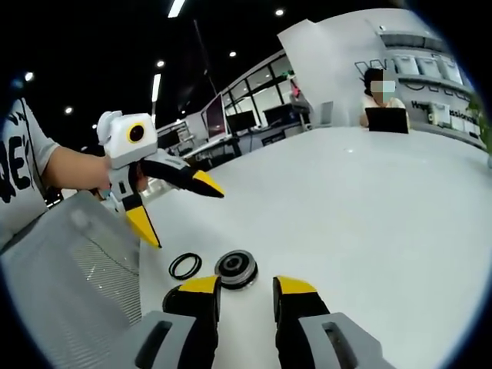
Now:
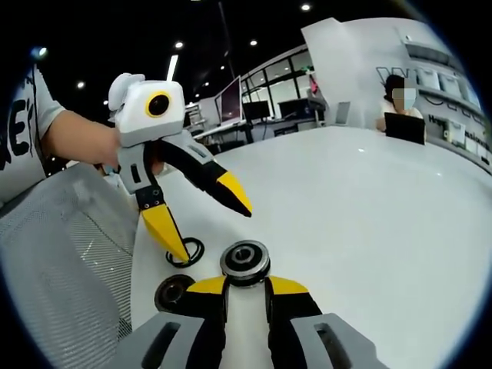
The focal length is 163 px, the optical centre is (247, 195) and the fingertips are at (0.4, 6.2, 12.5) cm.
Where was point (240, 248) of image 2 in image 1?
[230, 258]
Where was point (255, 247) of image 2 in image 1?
[243, 255]
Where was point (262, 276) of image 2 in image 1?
[250, 279]
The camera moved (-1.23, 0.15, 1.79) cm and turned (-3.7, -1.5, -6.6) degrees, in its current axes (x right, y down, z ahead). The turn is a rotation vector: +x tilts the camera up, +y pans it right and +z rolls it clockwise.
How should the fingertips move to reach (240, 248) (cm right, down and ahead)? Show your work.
In image 1: (230, 258)
Lens distortion: small
Without the rotation = (230, 258) rotated by (3.7, 1.5, 6.6) degrees = (228, 244)
Disparity in x = 228 - 240 = -12 px
Pixels from centre = 228 - 247 = -19 px
Depth = (focal length * move right - pixels from centre * move ahead) / disparity = (163 * (-1.23) - (-19) * 1.79) / (-12) = (-200.49 - (-34.01)) / (-12) = -166.48 / (-12) = 13.9 cm
Right of the camera ≈ -0.7 cm
Down from the camera ≈ 4.7 cm
Offset = (right, down, depth) - fingertips = (-0.7, 4.7, 13.9) - (0.4, 6.2, 12.5) = (-1.1, -1.5, 1.4) cm
Between the fingers? maybe
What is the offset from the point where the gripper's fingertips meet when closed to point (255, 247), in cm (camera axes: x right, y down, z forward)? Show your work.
In image 1: (243, 255)
Lens distortion: small
Without the rotation = (243, 255) rotated by (3.7, 1.5, 6.6) degrees = (241, 243)
Disparity in x = 241 - 255 = -14 px
Pixels from centre = 241 - 247 = -6 px
Depth = (focal length * move right - pixels from centre * move ahead) / disparity = (163 * (-1.23) - (-6) * 1.79) / (-14) = (-200.49 - (-10.74)) / (-14) = -189.75 / (-14) = 13.6 cm
Right of the camera ≈ 0.7 cm
Down from the camera ≈ 4.5 cm
Offset = (right, down, depth) - fingertips = (0.7, 4.5, 13.6) - (0.4, 6.2, 12.5) = (0.3, -1.7, 1.1) cm
Between the fingers? maybe
